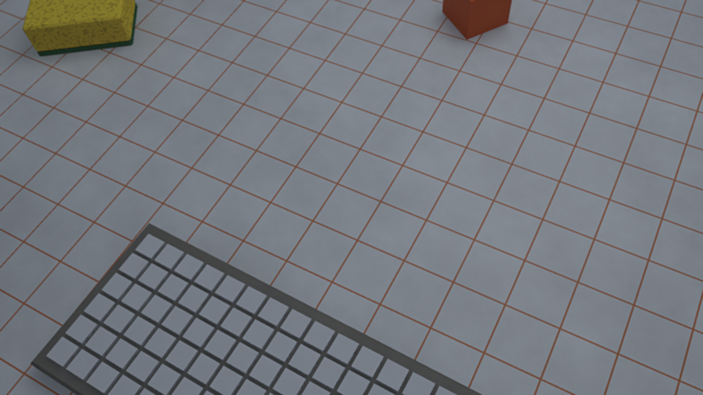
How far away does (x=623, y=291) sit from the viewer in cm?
46.2

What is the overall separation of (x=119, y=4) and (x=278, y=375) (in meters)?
0.402

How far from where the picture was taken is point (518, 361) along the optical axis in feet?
1.438

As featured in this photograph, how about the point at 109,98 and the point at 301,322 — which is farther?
the point at 109,98

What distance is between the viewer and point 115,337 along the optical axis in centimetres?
44.9

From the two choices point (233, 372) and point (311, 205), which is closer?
point (233, 372)

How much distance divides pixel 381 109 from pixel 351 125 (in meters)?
0.033

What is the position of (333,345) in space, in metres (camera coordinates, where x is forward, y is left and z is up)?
(0.435, 0.012, -0.101)

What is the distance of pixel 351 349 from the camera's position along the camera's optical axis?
1.420ft

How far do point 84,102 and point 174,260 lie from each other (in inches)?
8.58

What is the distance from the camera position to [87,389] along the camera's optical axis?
432mm

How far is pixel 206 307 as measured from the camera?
0.457 metres

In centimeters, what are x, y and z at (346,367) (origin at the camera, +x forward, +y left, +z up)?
(42.9, 0.3, -11.4)

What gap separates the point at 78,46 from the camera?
2.087ft

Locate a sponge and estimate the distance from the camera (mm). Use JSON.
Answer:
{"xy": [79, 25], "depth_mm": 613}

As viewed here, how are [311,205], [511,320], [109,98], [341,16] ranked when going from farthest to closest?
[341,16] > [109,98] > [311,205] > [511,320]

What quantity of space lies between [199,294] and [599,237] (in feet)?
0.990

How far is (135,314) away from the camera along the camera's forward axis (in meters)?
0.458
